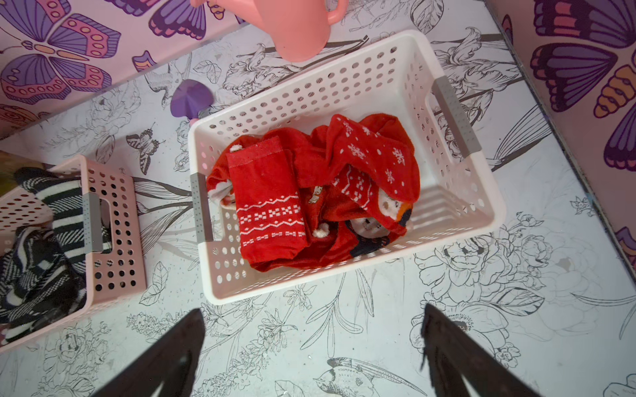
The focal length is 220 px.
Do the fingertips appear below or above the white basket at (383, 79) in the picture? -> Below.
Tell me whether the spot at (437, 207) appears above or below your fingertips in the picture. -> Above.
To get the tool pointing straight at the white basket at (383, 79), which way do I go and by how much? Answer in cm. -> Right 9.1 cm, then up 8.4 cm.
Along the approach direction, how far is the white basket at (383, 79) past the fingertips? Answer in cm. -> 26.5 cm.
